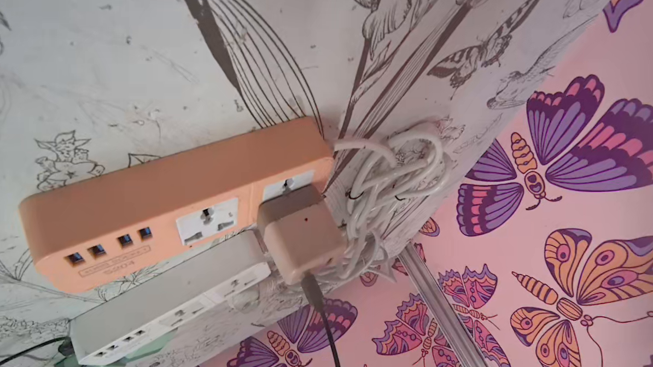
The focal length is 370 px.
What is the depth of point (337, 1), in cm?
17.3
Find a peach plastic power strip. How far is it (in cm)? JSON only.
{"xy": [117, 222], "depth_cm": 17.5}
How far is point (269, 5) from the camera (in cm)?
15.6
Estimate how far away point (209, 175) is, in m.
0.197
